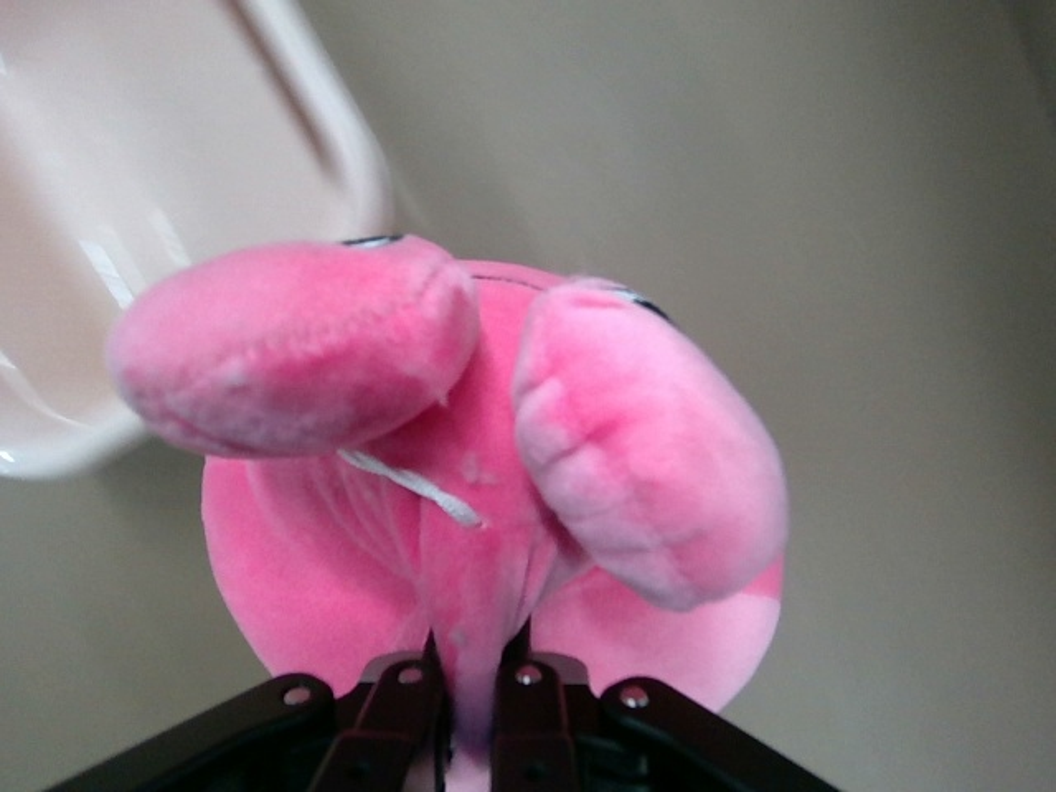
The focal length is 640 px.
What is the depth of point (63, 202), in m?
0.390
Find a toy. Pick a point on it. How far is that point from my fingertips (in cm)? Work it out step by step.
Where the fingertips would meet: at (490, 631), depth ≈ 16.4 cm
Toy: at (459, 449), depth ≈ 13.9 cm
Forward = object depth − fingertip depth = 13.9 − 16.4 = -2.5 cm
Right of the fingertips ≈ -0.5 cm
Down from the fingertips ≈ -4.9 cm
Distance = √(forward² + right² + down²) = √((-2.5)² + (-0.5)² + (-4.9)²) = 5.5 cm
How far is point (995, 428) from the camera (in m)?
0.388
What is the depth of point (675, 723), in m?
0.103
